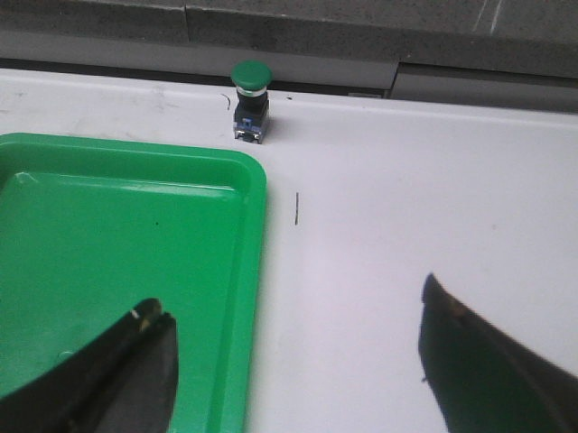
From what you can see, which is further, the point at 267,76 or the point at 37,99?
the point at 37,99

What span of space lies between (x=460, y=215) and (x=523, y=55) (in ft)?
0.60

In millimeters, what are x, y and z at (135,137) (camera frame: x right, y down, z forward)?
(-155, -70, 459)

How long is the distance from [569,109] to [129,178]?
50.3 cm

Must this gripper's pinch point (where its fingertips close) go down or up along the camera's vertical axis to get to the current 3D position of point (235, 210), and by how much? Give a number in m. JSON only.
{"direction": "up", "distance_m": 0.028}

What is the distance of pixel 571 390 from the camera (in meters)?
0.07

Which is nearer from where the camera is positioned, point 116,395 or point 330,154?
point 116,395

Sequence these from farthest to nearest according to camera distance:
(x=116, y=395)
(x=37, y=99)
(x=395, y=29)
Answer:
1. (x=37, y=99)
2. (x=395, y=29)
3. (x=116, y=395)

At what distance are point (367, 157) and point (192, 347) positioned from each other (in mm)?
257

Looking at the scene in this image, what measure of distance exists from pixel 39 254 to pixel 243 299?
0.18m

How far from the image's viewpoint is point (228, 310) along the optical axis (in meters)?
0.34

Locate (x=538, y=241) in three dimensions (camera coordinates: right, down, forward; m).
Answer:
(0.234, 0.033, 0.417)

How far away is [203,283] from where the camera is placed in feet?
1.19

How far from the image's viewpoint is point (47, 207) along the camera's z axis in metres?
0.40

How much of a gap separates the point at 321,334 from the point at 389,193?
0.536 ft

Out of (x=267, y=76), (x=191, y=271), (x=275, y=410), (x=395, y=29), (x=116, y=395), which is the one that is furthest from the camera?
(x=395, y=29)

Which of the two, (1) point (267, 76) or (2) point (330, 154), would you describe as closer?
(1) point (267, 76)

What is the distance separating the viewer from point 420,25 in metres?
0.45

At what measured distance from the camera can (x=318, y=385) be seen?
324 millimetres

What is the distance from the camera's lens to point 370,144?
1.566 ft

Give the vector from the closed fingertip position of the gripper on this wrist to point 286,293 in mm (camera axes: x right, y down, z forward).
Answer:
(-3, 40, 248)

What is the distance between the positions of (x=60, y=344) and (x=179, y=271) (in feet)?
0.32

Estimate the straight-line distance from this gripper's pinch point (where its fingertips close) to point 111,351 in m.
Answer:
0.05

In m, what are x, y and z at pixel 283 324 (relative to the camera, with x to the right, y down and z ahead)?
(-0.003, 0.093, 0.349)

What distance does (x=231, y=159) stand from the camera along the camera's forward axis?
16.08 inches

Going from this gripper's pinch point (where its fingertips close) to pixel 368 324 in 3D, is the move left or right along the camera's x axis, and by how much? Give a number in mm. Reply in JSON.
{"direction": "right", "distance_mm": 63}

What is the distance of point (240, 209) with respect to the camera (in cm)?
40.9
